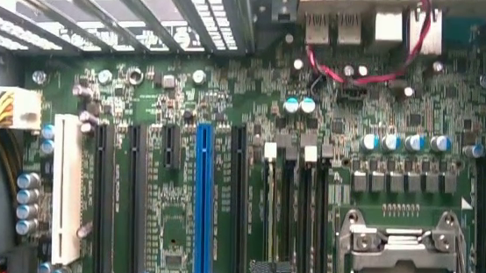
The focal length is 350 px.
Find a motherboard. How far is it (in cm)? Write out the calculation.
Position in the image: (223, 165)
Opposite edges: (41, 193), (474, 186)
Size in pixels = √((474 − 41)² + (193 − 186)²) = 433 px
Physical size ≈ 26.7 cm
Depth = focal length × physical size ÷ size in pixels = 350 × 26.7 ÷ 433 = 21.6 cm
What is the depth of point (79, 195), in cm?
21.1
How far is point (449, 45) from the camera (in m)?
0.208
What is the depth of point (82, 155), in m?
0.214
